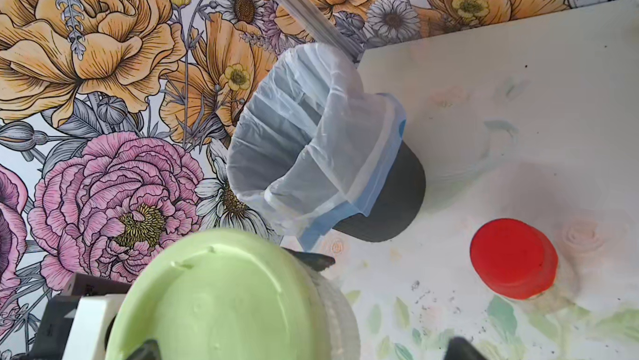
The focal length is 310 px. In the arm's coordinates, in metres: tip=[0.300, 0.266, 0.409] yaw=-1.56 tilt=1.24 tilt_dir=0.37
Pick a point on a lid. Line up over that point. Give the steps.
Lid: pixel (232, 326)
Where the gripper would land: (304, 352)
Error right in the image ≈ -0.028 m
Error up in the image ≈ 0.009 m
Image right, in the arm's axes = (cos(yaw), sin(yaw)) = (cos(-1.56), sin(-1.56)) = (0.011, -1.000)
Image up, in the arm's axes = (-sin(yaw), cos(yaw)) = (1.000, 0.011)
Move = error right × image right + error up × image up = -0.028 × (0.011, -1.000) + 0.009 × (1.000, 0.011) = (0.009, 0.028) m
Target = tip + move = (0.300, 0.266) + (0.009, 0.028) = (0.309, 0.294) m
Distance to move = √(0.009² + 0.028²) = 0.029 m
Lined up to begin with (within 0.02 m)? 0.029 ≥ 0.02, so no
